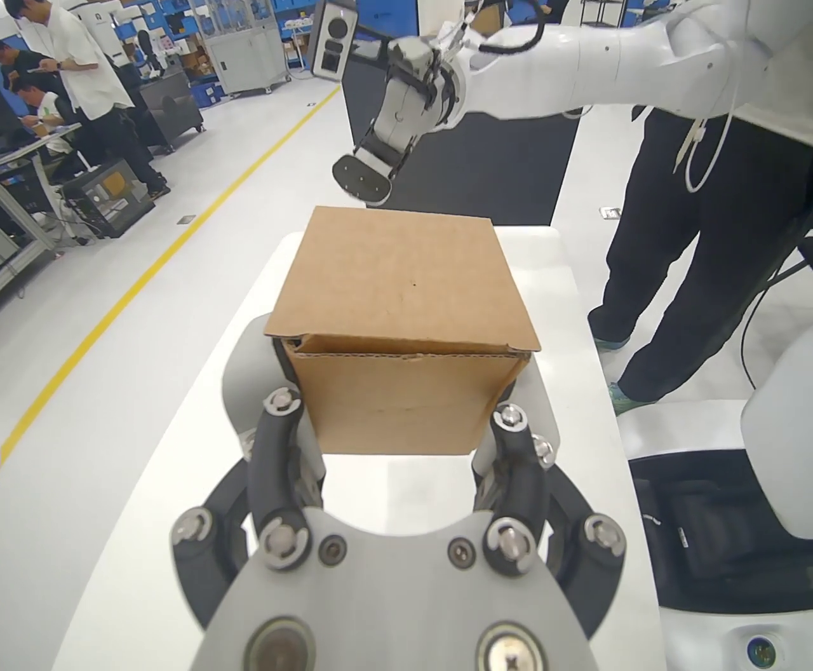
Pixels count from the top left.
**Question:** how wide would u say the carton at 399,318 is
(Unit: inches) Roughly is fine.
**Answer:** roughly 3 in

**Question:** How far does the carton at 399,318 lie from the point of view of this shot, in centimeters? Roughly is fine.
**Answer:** Close to 9 cm.

